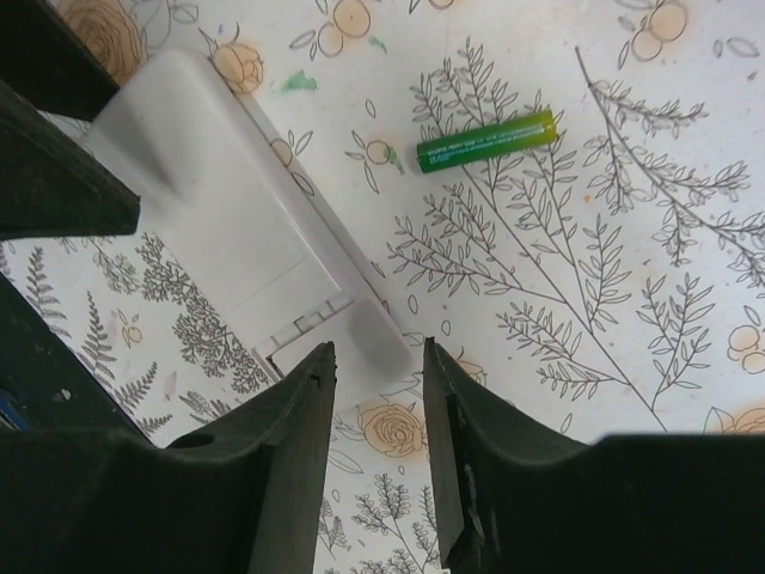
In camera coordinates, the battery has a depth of 14.2 centimetres.
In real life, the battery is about 4.3 centimetres long.
